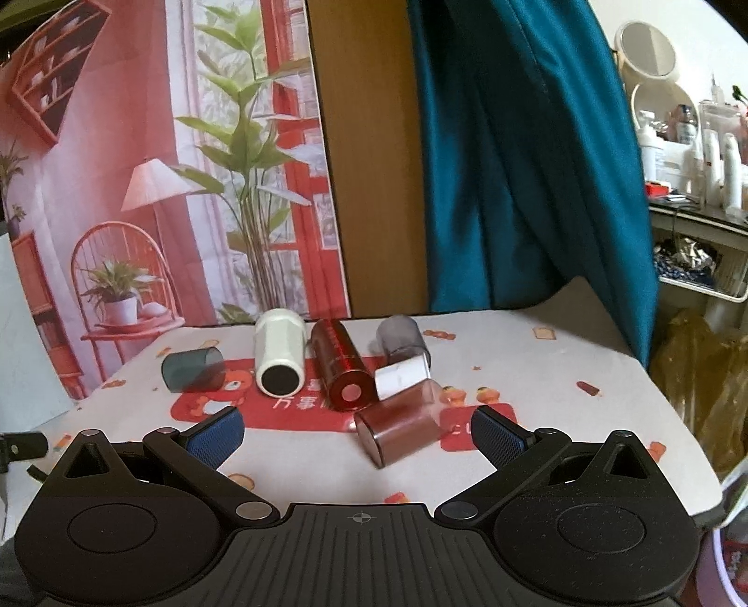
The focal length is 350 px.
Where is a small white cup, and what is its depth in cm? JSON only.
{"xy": [402, 376], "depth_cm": 42.0}
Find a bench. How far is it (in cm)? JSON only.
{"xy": [585, 420], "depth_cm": 35.2}
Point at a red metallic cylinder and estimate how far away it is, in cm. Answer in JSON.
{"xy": [339, 369], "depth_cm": 44.0}
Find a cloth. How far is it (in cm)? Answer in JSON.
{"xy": [262, 411], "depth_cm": 46.6}
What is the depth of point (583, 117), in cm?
32.3
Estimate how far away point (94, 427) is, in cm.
44.3
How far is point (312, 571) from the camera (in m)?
0.042
